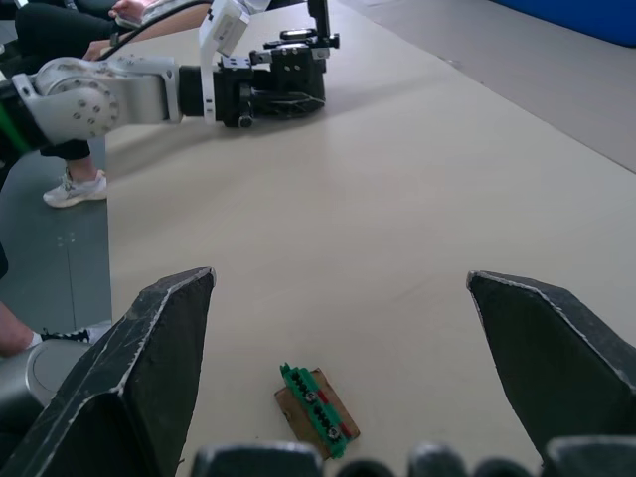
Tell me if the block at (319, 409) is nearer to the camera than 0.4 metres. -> yes
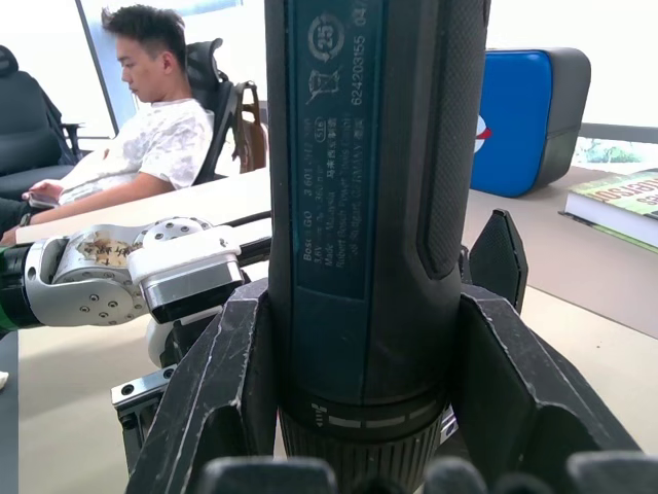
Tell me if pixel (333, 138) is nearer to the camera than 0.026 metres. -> no
